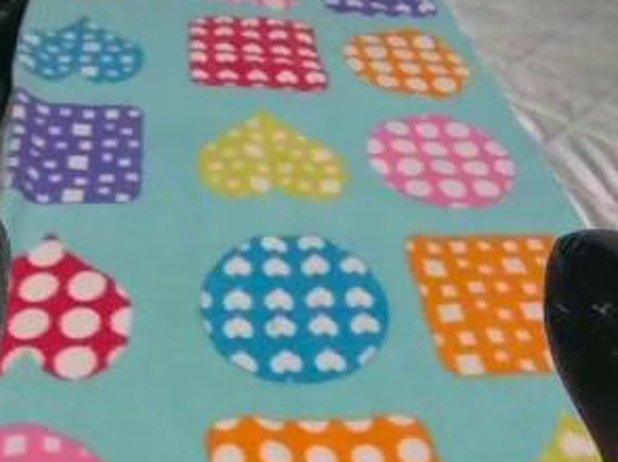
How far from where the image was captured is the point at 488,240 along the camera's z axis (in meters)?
0.692

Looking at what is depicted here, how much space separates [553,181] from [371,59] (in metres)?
0.235

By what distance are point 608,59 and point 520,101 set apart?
0.529 feet

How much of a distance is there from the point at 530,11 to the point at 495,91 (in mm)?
214

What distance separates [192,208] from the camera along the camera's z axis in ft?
2.189

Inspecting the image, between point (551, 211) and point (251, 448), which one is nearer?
point (251, 448)

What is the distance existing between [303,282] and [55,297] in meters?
0.178

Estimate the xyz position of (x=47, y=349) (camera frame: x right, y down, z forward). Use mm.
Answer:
(-171, 77, 537)

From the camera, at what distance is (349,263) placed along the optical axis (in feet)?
2.117

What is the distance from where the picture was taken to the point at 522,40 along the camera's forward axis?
0.971 metres

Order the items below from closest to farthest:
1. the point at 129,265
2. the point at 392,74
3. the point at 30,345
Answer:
the point at 30,345 → the point at 129,265 → the point at 392,74

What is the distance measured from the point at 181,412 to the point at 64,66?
0.416 meters

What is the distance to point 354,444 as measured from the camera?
0.522 meters

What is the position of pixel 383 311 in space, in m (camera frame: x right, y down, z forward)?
(0.051, 0.057, 0.612)

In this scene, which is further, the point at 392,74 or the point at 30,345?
the point at 392,74

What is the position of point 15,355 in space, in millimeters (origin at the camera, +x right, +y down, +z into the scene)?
(-189, 80, 529)

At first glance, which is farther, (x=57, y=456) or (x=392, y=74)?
(x=392, y=74)

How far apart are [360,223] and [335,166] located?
0.076 metres

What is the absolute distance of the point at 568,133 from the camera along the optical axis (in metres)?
0.836

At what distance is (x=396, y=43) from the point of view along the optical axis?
922mm

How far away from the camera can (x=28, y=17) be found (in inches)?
33.10

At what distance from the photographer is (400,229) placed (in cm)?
68.5

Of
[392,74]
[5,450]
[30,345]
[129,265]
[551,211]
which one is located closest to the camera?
[5,450]
